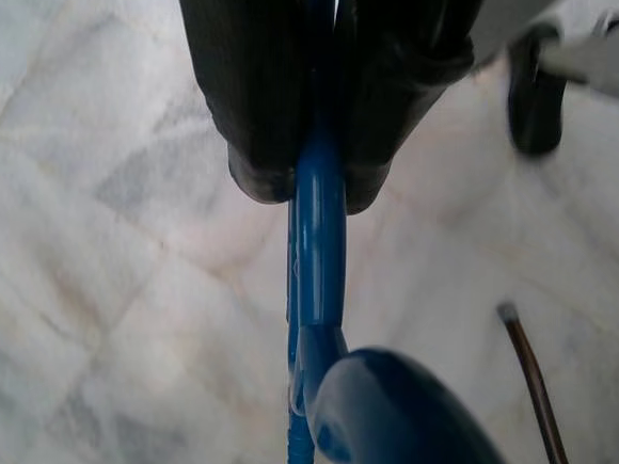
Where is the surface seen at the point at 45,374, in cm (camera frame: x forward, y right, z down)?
(64.3, -40.7, 22.0)

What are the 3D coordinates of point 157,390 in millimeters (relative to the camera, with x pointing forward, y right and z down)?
(645, -233, 244)

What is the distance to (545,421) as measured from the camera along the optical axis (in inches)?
21.10

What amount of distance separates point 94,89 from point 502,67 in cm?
59.3

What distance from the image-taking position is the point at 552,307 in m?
0.644

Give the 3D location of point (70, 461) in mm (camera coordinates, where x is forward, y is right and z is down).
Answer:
(652, -372, 358)

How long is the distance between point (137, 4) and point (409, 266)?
1.796ft

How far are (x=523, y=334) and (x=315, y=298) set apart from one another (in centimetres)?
60.1

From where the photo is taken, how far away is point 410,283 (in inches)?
25.00

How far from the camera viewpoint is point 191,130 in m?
0.617

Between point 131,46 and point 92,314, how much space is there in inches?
15.81

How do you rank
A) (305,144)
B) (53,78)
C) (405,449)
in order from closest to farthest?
(405,449)
(305,144)
(53,78)

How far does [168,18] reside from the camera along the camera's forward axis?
0.605 m

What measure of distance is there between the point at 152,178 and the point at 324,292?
600 millimetres

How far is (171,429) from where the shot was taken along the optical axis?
0.649m

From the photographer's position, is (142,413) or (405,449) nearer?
(405,449)

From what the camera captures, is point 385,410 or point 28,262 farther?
point 28,262

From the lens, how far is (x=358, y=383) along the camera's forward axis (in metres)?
0.065

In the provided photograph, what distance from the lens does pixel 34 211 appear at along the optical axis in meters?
0.626

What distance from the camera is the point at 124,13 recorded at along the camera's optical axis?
604mm

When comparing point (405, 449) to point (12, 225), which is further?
point (12, 225)

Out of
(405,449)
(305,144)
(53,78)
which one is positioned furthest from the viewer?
(53,78)

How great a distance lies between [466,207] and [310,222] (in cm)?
60.1
